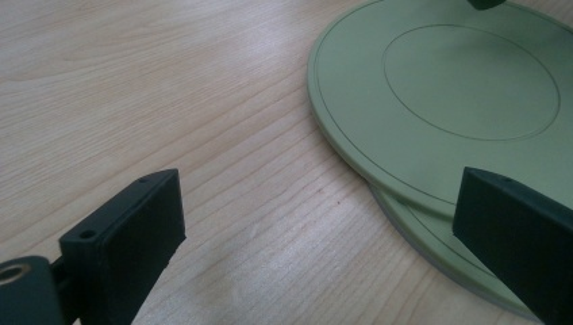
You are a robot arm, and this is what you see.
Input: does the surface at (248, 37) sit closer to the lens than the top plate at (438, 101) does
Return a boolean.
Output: false
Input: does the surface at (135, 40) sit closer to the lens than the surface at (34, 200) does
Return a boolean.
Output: false
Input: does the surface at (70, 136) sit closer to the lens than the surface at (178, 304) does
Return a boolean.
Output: false
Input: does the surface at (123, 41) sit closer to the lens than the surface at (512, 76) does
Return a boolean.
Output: false
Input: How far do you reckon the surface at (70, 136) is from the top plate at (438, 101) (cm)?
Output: 18.6 cm
